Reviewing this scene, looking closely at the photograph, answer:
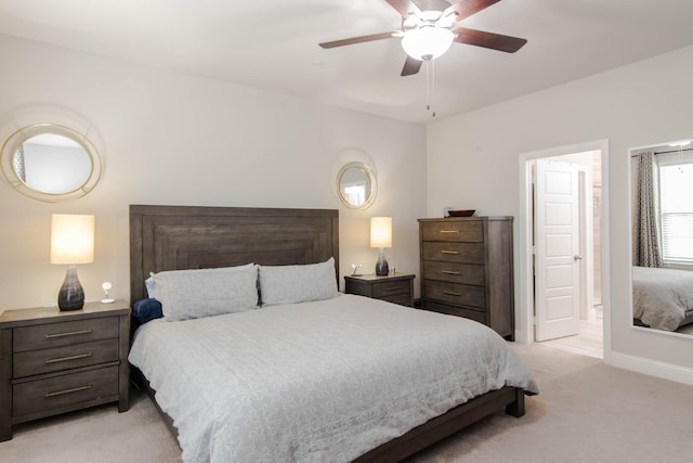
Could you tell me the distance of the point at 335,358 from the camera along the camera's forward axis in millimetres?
1971

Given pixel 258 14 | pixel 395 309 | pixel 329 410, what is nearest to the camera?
pixel 329 410

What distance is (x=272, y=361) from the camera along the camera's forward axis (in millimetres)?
1934

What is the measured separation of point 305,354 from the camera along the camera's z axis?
2031 millimetres

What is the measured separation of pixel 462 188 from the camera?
4910 millimetres

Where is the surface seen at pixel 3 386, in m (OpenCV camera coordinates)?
(-2.07, 0.93, 2.39)

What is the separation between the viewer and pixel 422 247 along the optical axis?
4.90m

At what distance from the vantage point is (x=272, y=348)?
213 cm

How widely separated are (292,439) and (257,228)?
2461mm

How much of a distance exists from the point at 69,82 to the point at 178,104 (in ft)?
2.58

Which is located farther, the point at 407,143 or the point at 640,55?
the point at 407,143

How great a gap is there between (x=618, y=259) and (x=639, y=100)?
1377mm

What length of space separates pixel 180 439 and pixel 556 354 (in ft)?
11.8

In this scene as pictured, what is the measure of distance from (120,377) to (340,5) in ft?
9.36

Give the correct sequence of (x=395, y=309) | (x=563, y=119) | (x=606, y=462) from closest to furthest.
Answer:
(x=606, y=462)
(x=395, y=309)
(x=563, y=119)

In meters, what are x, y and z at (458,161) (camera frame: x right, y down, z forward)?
(1.40, -0.88, 4.95)

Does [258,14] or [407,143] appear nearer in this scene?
[258,14]

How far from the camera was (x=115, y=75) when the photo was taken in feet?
10.6

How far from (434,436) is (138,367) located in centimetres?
198

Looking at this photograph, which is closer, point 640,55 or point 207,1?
point 207,1

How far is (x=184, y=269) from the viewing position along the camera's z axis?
3.45 metres

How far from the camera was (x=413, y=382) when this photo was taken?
203 centimetres

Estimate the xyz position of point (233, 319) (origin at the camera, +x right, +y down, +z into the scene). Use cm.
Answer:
(-82, 63, 286)
